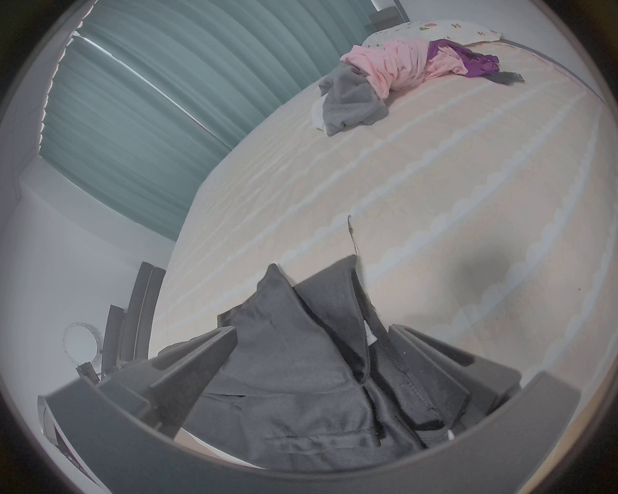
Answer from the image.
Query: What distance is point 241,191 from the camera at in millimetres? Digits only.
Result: 452
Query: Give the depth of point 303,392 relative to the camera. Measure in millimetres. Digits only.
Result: 123
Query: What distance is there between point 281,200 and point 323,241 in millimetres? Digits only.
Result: 139
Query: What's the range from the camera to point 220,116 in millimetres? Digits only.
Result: 1011
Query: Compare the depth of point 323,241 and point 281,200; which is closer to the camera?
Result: point 323,241
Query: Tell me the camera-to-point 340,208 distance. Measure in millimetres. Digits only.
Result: 208
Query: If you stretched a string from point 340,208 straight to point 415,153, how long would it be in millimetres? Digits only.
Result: 123
